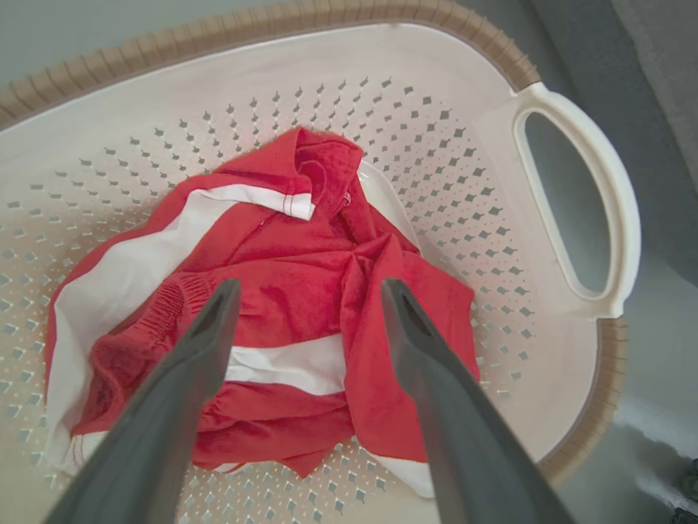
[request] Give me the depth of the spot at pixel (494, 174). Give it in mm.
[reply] 196
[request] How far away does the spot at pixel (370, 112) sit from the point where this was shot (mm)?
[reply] 233
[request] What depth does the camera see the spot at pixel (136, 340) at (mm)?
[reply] 189
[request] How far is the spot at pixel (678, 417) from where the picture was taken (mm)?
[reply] 428
